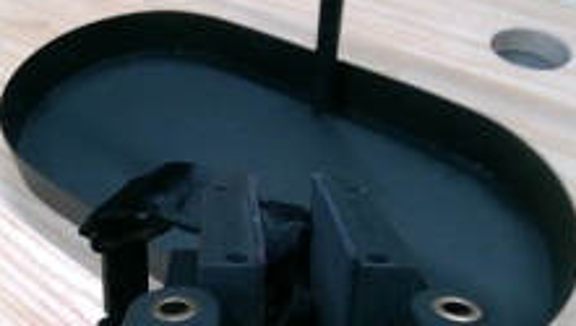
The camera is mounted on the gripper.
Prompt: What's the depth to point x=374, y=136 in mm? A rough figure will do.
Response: 314

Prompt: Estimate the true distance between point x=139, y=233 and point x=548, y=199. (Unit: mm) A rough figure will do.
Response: 211

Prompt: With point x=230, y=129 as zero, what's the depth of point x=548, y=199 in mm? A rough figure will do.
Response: -58

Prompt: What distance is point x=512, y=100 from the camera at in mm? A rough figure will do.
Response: 348

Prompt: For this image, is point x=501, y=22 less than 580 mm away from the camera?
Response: Yes.

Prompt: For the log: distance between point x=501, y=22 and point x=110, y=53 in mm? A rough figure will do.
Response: 268

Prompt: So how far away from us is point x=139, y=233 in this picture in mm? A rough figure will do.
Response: 102

